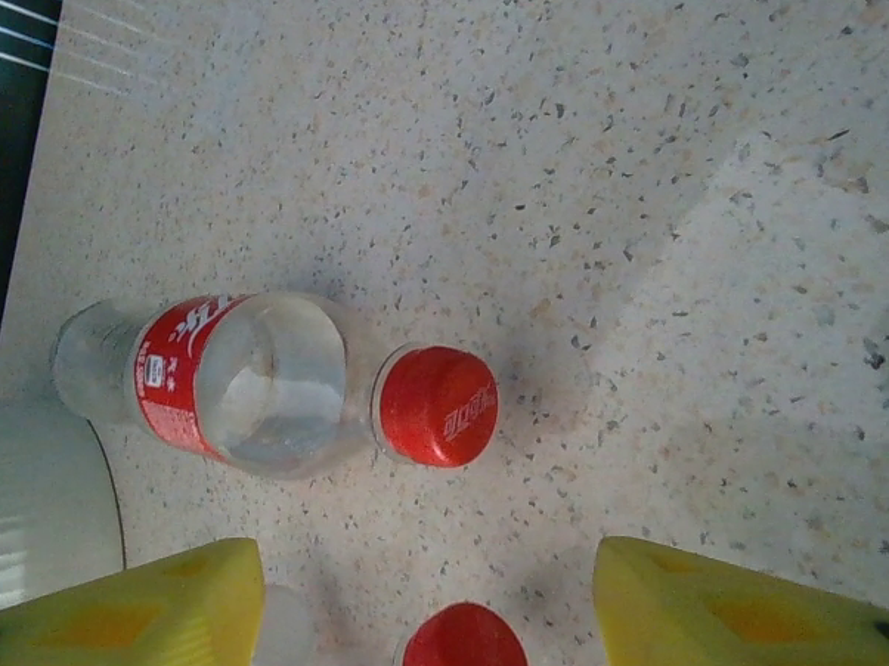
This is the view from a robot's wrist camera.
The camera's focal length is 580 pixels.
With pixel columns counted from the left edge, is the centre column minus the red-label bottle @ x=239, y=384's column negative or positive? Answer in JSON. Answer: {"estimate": "positive"}
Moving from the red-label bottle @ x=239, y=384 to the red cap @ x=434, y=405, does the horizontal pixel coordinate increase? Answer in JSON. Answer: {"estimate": "yes"}
